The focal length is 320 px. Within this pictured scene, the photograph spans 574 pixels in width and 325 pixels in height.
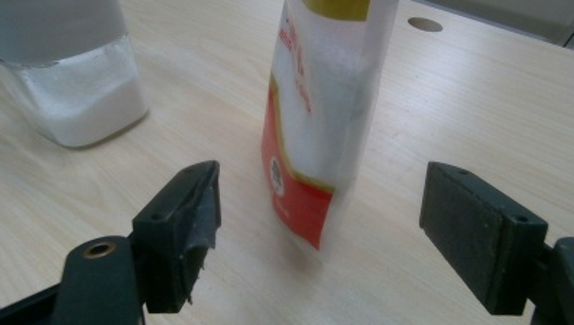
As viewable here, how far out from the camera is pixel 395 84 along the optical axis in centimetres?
30.3

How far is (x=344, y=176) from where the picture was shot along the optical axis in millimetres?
132

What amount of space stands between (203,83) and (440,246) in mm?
252

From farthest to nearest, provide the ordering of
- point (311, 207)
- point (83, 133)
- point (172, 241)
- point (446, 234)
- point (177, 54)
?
1. point (177, 54)
2. point (83, 133)
3. point (311, 207)
4. point (446, 234)
5. point (172, 241)

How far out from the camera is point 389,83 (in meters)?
0.30

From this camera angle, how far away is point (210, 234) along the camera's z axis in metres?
0.09

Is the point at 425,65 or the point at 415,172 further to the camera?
the point at 425,65

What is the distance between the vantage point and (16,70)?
174mm

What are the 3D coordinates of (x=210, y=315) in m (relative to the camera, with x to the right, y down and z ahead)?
(-0.037, 0.074, 0.153)

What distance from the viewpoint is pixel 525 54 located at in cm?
36.3

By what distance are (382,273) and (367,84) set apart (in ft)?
0.38

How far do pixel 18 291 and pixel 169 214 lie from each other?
0.486 ft

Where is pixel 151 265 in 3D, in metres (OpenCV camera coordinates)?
(-0.030, 0.022, 0.069)

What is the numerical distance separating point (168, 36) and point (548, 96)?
39.9 centimetres

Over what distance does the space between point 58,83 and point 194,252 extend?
168 mm

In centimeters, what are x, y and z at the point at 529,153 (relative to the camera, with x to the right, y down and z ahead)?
(19.3, -0.7, 24.5)

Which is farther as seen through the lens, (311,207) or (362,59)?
(311,207)

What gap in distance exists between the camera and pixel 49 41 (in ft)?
0.55

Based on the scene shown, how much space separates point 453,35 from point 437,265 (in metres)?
0.33

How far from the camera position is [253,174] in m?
0.22

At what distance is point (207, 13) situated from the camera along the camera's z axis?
0.39 m

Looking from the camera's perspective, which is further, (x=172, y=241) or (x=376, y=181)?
(x=376, y=181)

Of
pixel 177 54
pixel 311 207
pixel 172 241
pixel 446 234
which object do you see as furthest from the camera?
pixel 177 54
